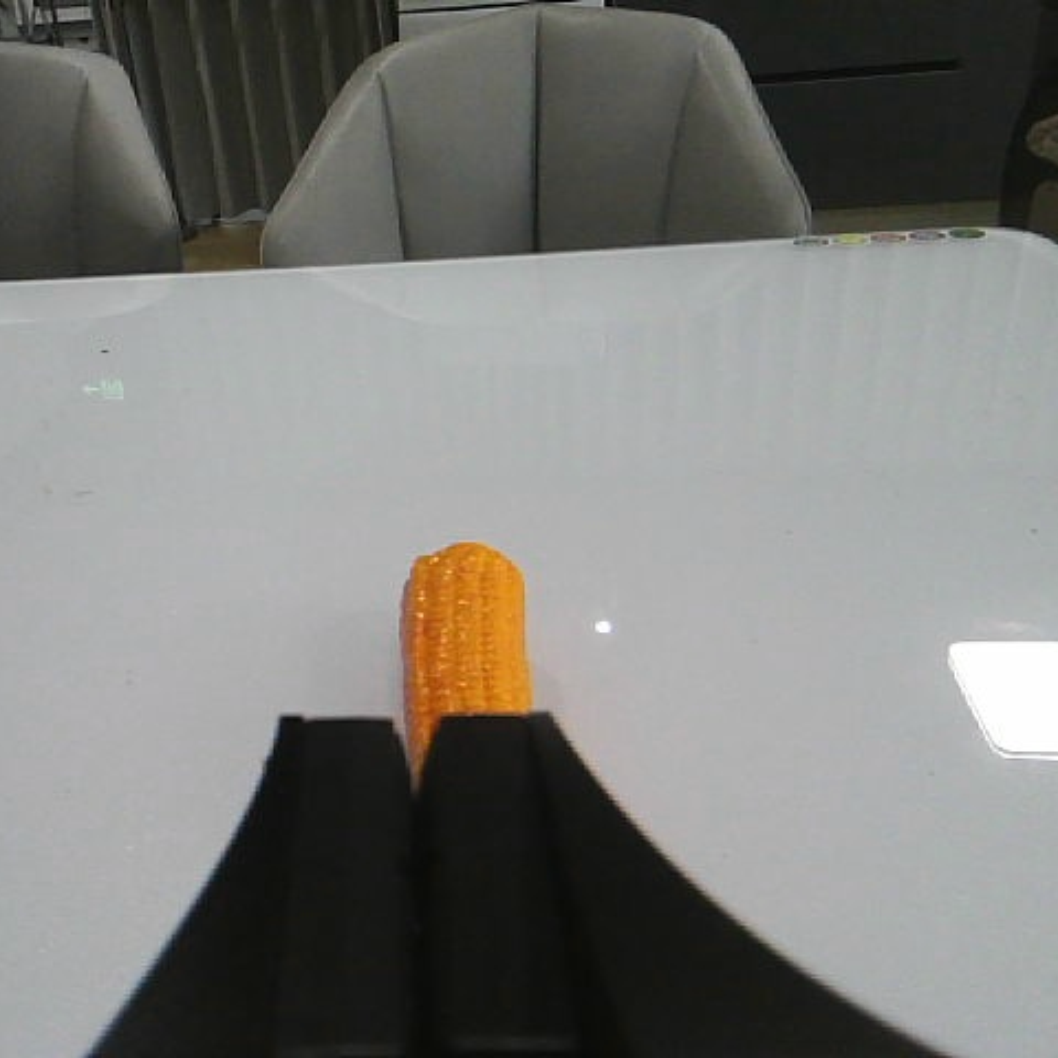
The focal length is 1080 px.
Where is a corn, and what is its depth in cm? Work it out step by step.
Position in the image: (466, 629)
Edge pixels: (403, 664), (528, 657)
Size in pixels = √((528 - 403)² + (664 - 657)²) = 125 px
True size ≈ 4.2 cm
Distance = focal length · true size / size in pixels = 1080 · 4.2 / 125 = 36.3 cm
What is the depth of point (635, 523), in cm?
49.8
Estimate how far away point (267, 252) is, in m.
0.971
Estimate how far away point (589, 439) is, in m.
0.578
